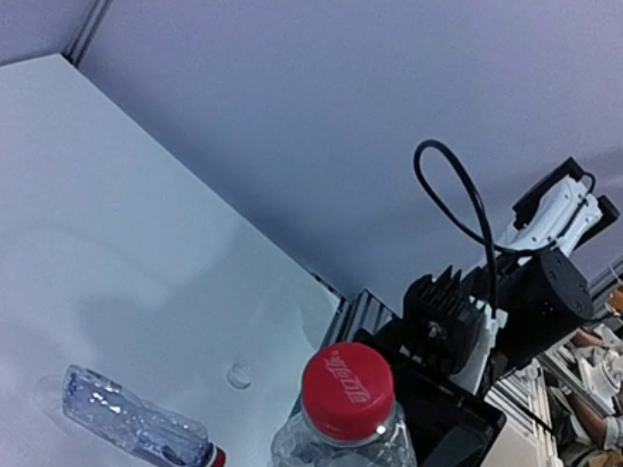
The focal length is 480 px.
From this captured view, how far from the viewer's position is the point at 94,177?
0.670 meters

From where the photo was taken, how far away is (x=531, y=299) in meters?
0.285

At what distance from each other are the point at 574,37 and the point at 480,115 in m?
0.196

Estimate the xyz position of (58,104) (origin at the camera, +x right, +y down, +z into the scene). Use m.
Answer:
(-0.423, -0.216, 0.720)

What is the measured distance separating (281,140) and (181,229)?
0.243m

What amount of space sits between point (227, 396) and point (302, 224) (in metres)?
0.395

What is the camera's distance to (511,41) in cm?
65.6

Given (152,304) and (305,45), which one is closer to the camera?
(152,304)

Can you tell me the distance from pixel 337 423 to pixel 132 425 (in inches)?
14.54

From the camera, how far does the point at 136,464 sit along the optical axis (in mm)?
432

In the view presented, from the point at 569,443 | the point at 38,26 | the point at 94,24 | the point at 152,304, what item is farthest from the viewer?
the point at 569,443

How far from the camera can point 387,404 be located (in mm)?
142

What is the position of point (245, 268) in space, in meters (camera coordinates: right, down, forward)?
(-0.103, 0.054, 0.753)

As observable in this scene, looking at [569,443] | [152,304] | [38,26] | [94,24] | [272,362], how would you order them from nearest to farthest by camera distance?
[152,304]
[272,362]
[38,26]
[94,24]
[569,443]

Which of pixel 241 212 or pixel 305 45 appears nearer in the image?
pixel 305 45

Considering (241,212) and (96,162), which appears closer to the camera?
(96,162)

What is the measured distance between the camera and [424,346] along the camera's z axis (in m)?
0.256

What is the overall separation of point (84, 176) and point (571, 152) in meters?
0.742

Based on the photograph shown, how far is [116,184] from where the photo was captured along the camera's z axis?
2.263 ft

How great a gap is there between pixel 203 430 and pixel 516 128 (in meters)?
0.615

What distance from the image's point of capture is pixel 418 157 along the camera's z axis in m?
0.769

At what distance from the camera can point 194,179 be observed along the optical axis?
82.5 centimetres

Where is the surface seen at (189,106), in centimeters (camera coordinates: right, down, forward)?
(-23.0, -23.6, 87.2)
